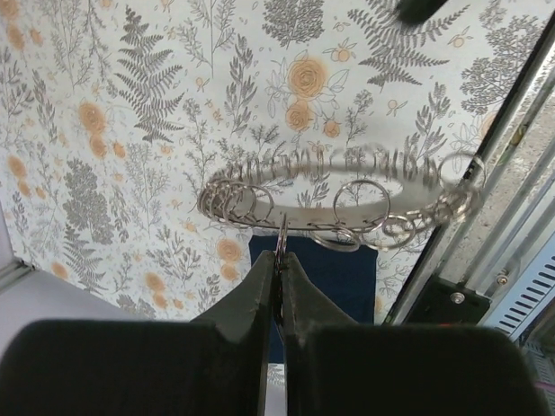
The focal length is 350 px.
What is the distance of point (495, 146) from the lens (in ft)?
1.063

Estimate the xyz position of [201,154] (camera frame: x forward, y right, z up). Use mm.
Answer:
(447, -97, 67)

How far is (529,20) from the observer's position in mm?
276

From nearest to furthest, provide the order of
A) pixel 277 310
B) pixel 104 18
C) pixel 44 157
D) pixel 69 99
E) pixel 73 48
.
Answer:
1. pixel 277 310
2. pixel 104 18
3. pixel 73 48
4. pixel 69 99
5. pixel 44 157

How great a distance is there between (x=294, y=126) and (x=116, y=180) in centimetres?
29.6

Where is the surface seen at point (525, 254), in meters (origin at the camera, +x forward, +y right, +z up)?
(0.356, 0.258, -0.049)

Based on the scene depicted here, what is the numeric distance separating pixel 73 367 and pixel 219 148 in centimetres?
41.3

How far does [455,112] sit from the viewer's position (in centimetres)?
32.4

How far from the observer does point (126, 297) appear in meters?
0.647

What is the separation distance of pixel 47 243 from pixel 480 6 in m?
0.750

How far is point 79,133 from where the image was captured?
1.661 ft

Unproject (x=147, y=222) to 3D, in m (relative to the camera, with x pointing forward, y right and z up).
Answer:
(0.538, -0.200, -0.022)

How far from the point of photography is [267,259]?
12.8 centimetres

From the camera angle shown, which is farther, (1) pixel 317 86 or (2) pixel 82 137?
(2) pixel 82 137

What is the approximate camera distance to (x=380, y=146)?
0.361 meters

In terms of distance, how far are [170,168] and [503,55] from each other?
0.390 m

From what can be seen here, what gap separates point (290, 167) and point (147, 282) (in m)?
0.356

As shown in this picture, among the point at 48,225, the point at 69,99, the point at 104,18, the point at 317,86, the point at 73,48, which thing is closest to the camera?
the point at 317,86

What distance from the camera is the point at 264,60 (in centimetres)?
36.6

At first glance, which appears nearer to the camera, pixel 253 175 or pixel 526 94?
pixel 526 94

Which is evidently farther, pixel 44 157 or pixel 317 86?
pixel 44 157

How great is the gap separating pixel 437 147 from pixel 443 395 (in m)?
0.352

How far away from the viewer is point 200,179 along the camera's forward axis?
464 millimetres
